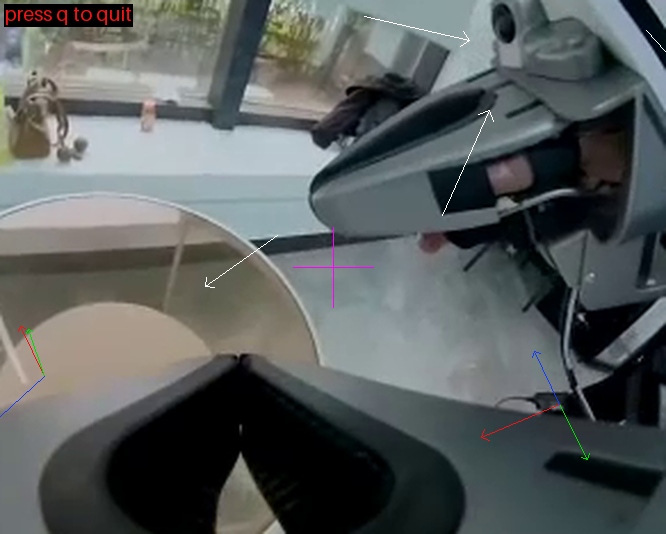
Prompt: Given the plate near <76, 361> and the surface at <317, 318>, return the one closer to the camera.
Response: The plate near <76, 361>.

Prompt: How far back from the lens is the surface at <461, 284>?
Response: 1.84 m.

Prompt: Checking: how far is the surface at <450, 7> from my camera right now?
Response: 1.18 m.

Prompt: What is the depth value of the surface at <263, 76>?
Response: 1.13 m.

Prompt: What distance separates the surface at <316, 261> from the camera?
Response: 1.48 m.

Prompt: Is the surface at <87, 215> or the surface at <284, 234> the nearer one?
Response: The surface at <87, 215>.

